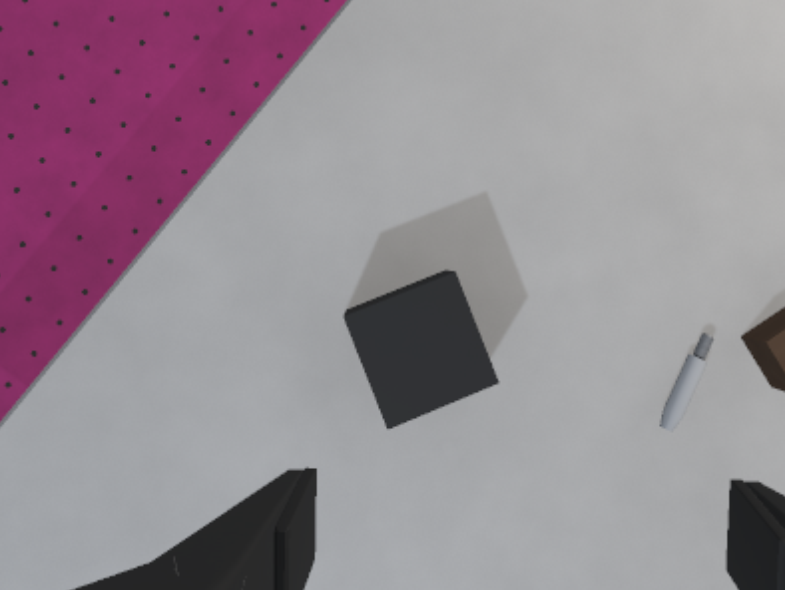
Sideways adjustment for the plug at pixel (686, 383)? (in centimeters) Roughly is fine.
9 cm right
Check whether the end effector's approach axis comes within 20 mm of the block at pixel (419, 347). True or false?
false
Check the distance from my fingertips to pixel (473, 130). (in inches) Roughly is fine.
11 in
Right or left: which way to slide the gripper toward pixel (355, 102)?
left
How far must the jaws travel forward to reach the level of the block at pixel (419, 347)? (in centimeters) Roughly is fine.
20 cm
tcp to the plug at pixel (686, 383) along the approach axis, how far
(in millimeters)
249 mm
